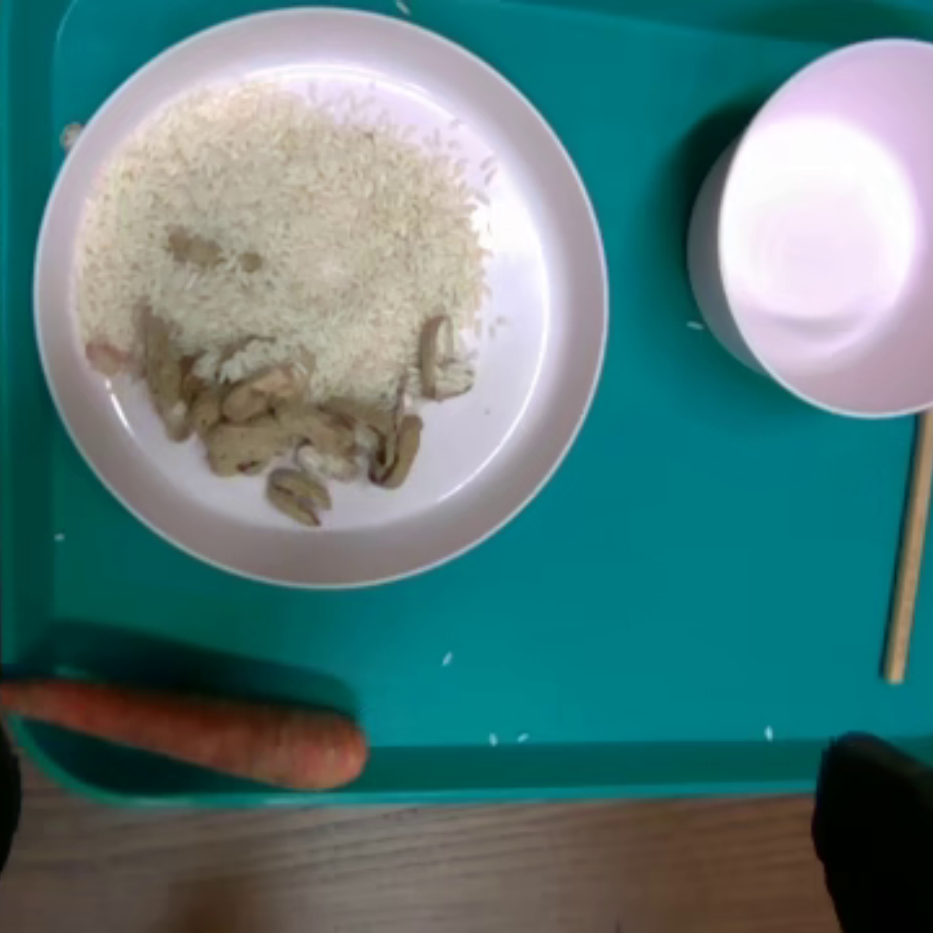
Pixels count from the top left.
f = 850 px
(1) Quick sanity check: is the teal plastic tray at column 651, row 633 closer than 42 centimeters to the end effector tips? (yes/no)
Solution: Yes.
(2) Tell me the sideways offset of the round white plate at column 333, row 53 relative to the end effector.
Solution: 2.8 centimeters left.
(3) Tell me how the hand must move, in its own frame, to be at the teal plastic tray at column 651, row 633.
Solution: 9.1 centimeters right, 13.1 centimeters down, 19.8 centimeters forward.
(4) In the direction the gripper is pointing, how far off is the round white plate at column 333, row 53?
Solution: 22.8 centimeters.
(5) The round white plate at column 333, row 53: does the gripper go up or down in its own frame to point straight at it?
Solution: Up.
